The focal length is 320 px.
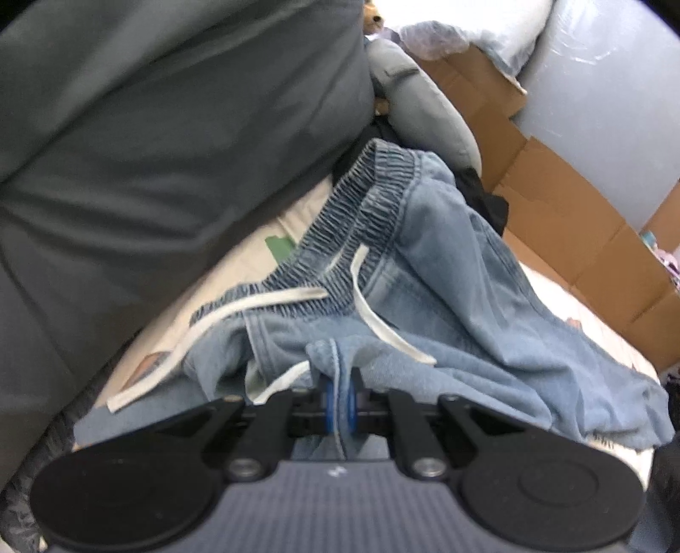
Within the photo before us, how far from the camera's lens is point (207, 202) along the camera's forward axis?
0.231 meters

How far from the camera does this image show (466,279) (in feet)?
0.833

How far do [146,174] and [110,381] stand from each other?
161 mm

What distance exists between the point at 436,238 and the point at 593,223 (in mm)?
500

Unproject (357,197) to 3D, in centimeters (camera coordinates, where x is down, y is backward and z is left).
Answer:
(-8.9, -28.1, -1.7)

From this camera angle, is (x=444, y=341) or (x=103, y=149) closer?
(x=103, y=149)

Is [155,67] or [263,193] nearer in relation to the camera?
[155,67]

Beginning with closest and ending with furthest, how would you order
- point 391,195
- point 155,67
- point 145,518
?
point 145,518
point 155,67
point 391,195

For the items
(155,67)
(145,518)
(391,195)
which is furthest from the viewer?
(391,195)

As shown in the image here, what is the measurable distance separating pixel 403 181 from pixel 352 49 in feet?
0.564

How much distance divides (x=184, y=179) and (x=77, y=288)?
0.110 metres

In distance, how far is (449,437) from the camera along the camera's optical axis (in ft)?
0.261

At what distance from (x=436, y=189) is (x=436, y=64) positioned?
36.4 cm

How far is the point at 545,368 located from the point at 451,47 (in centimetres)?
48.0

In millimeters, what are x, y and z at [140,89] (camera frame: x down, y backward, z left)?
(-126, -134, 121)

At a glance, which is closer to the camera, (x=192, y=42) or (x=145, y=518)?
(x=145, y=518)

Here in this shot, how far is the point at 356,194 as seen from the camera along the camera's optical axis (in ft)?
0.921

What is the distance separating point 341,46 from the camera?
0.249m

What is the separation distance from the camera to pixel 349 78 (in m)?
0.280

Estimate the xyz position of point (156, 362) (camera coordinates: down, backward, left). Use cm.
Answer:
(5.3, -21.6, 14.3)

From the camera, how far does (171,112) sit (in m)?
0.162

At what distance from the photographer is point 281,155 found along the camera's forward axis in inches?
10.59

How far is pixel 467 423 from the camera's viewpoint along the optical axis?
7.4 cm
